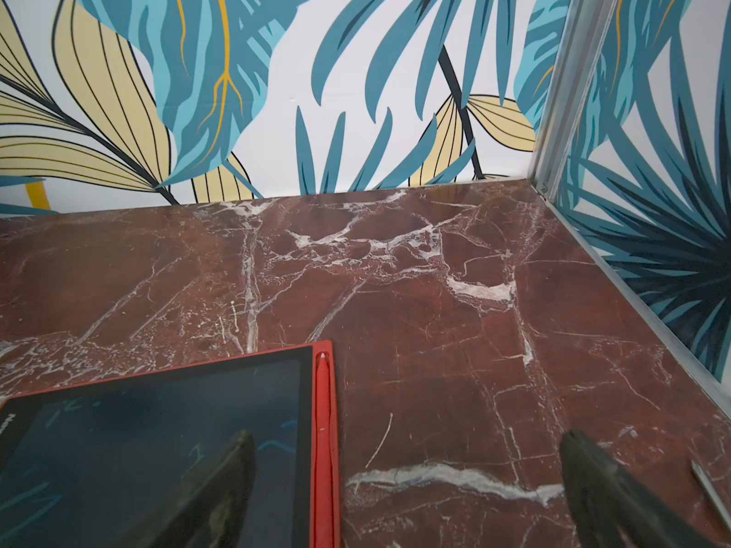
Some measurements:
The along-axis distance from the fingertips to the grey rod seen at x=717, y=503 works out to 39 millimetres.
To line the gripper up with the red stylus seen at x=322, y=427, it needs to move 56 millimetres to the left.
The red stylus seen at x=322, y=427 lies at roughly 201 millimetres from the camera.
From the hand's current position, the grey rod seen at x=717, y=503 is to the right.
